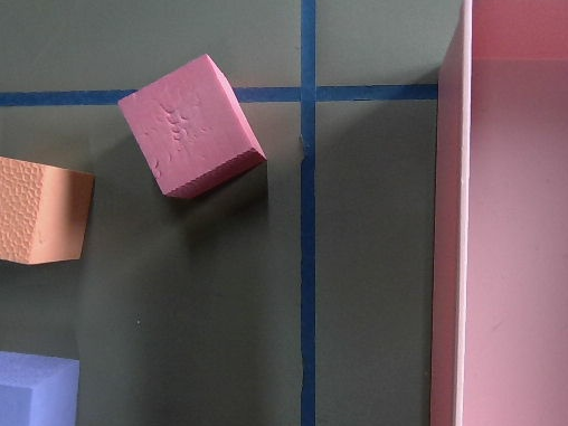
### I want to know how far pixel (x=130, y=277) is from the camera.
About 36.5 cm

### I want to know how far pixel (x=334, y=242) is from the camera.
About 35.1 cm

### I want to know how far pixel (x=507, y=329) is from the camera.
About 33.7 cm

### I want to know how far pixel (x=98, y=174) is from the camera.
About 36.8 cm

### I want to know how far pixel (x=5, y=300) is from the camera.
About 37.4 cm

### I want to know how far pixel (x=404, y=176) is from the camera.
About 34.8 cm

